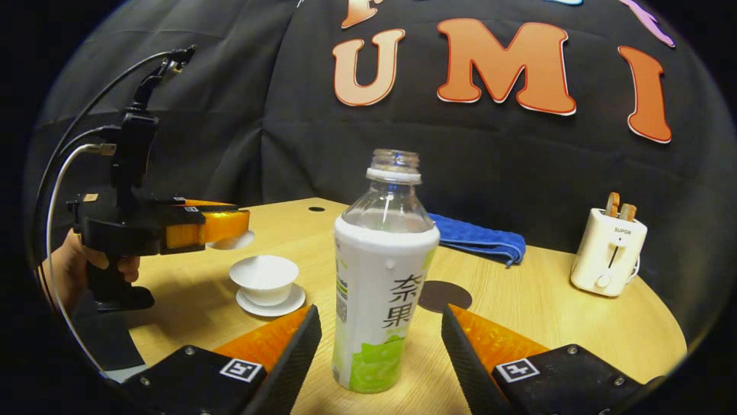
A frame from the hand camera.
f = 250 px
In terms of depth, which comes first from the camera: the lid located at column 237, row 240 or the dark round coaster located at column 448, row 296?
the lid

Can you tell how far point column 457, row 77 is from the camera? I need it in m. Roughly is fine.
0.52 meters

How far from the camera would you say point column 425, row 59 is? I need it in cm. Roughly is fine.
55 centimeters

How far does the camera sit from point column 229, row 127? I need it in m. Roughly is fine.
0.82 meters

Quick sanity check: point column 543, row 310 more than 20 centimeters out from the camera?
yes

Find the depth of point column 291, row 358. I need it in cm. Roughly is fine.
9 centimeters

